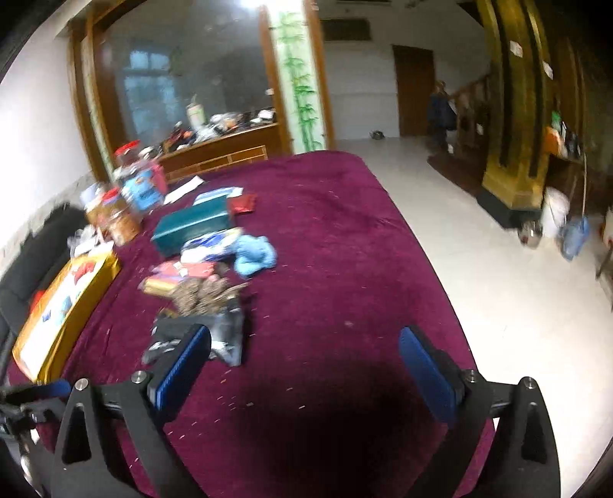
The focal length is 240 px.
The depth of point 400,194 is 2.03 m.
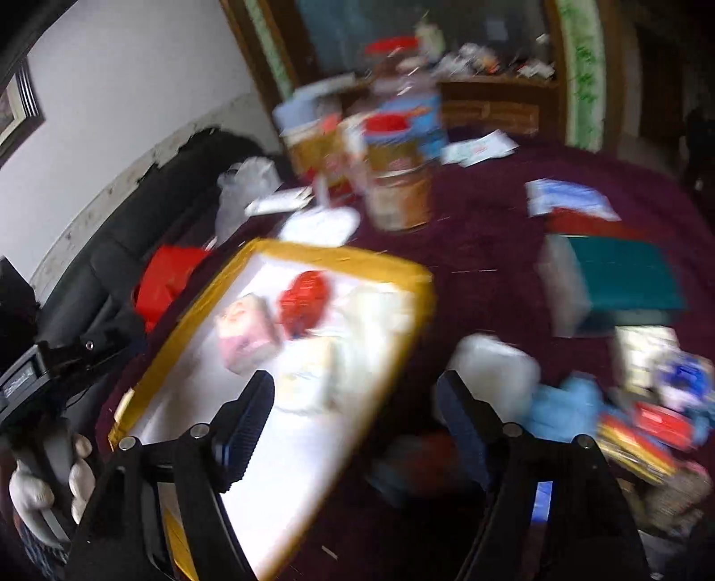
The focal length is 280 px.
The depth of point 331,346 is 0.22 m.
